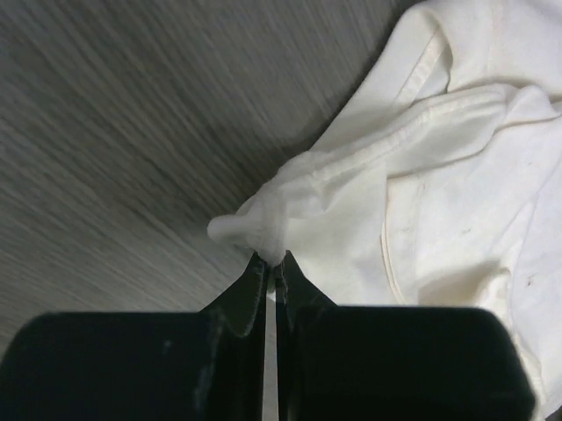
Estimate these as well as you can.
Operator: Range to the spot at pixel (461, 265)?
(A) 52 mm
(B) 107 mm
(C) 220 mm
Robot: (C)
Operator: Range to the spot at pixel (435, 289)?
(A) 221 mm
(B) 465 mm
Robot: (A)
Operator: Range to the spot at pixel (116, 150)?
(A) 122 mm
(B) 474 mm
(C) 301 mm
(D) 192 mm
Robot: (A)
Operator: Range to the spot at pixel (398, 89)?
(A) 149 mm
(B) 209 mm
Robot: (A)
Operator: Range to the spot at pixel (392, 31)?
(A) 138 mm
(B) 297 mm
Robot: (A)
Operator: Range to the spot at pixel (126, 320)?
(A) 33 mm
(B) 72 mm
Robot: (A)
